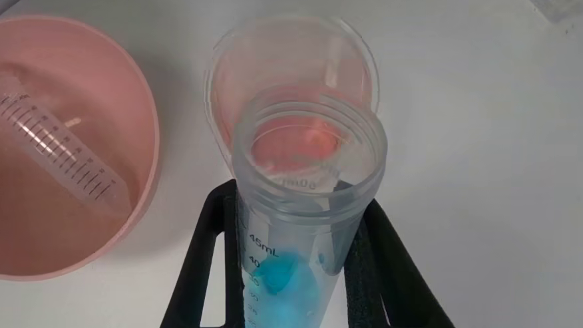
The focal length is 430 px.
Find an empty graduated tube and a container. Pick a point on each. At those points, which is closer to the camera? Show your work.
Empty graduated tube: pixel (48, 148), depth ≈ 25.7 cm
Container: pixel (229, 60), depth ≈ 20.8 cm
Compare the depths: 20.8 < 25.7
Closer: container
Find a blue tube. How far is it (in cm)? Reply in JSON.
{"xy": [281, 306], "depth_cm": 12.3}
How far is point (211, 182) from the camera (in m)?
0.309
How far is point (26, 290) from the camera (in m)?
0.316
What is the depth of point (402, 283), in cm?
8.8
